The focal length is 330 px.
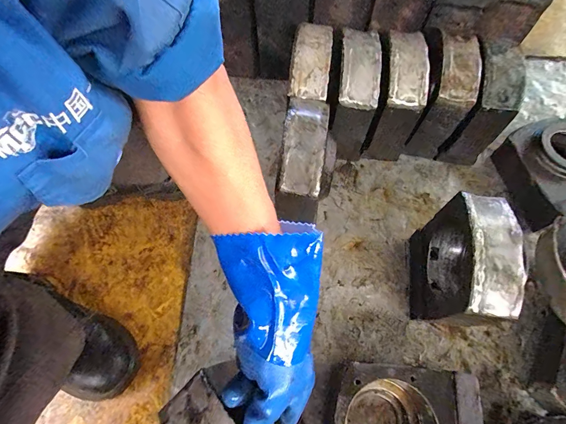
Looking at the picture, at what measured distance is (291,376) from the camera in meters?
0.289

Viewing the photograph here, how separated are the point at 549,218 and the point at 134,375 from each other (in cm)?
72.5

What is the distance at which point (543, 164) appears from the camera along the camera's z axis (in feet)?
1.873

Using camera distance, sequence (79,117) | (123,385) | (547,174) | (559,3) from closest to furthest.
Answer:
(79,117) → (123,385) → (547,174) → (559,3)

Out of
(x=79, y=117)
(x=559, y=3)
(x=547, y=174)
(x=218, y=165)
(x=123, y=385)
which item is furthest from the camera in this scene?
(x=559, y=3)

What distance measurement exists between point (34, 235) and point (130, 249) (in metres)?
0.176

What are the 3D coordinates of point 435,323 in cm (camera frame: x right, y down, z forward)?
(24.8, 18.2, 52.3)

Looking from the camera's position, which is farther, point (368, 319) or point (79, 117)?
point (368, 319)

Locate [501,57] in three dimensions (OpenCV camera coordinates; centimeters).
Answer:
(34.3, -24.1, 51.2)

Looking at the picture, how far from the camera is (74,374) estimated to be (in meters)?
0.463

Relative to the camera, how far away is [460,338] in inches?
20.30

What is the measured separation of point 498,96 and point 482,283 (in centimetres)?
30.7

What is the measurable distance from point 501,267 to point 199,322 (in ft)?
1.415

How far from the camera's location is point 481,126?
0.546m

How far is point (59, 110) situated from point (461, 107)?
0.531m

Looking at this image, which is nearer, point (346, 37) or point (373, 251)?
point (346, 37)

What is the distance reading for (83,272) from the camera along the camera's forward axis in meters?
0.576

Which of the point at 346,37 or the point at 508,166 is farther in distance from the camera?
the point at 508,166

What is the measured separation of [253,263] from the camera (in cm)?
29.5

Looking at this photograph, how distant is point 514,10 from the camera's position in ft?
1.864

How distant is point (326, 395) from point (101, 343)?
1.111 feet

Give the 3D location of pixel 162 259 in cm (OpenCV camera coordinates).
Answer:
(-20.7, 8.3, 57.5)

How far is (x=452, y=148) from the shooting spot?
0.607 metres
